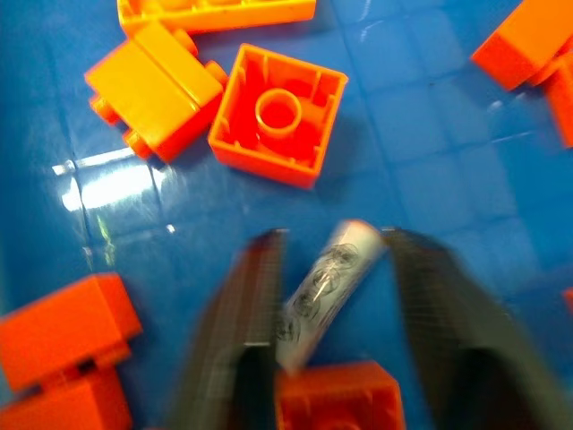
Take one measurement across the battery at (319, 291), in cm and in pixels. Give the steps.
Physical size ≈ 1.4 cm
Edge pixels: (303, 280), (341, 307)
Size in the image = √((341 - 303)² + (307 - 280)²) = 47 px
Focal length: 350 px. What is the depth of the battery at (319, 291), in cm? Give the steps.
Distance from the camera = focal length × physical size / size in the image = 350 × 1.4 / 47 = 10.4 cm
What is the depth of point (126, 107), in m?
0.111
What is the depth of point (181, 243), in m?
0.119
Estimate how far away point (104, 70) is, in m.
0.112
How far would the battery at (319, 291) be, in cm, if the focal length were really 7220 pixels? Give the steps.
Distance from the camera = focal length × physical size / size in the image = 7220 × 1.4 / 47 = 215.1 cm
